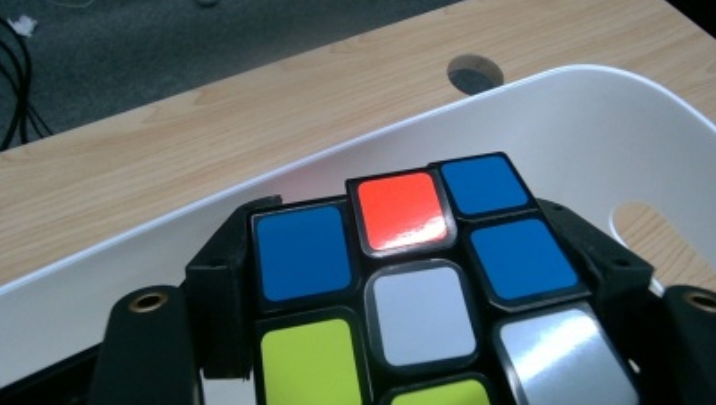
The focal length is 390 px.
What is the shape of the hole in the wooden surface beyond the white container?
The hole in the wooden surface is round.
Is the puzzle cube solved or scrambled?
The puzzle cube is scrambled.
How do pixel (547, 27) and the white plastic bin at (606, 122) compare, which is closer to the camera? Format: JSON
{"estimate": "white plastic bin at (606, 122)"}
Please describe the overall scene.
A black gripper holds a puzzle cube with blue, red, white and yellow-green stickers over a white plastic container. The container rests on a light wooden surface, and a dark grey floor with black cables is visible in the background.
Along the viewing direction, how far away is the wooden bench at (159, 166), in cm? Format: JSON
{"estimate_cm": 27.7}
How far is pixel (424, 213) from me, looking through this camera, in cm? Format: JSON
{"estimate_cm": 8.1}
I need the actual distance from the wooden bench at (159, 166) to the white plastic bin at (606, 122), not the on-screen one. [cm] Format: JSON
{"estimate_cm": 27.0}
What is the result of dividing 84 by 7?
The result of dividing 84 by 7 is 12.
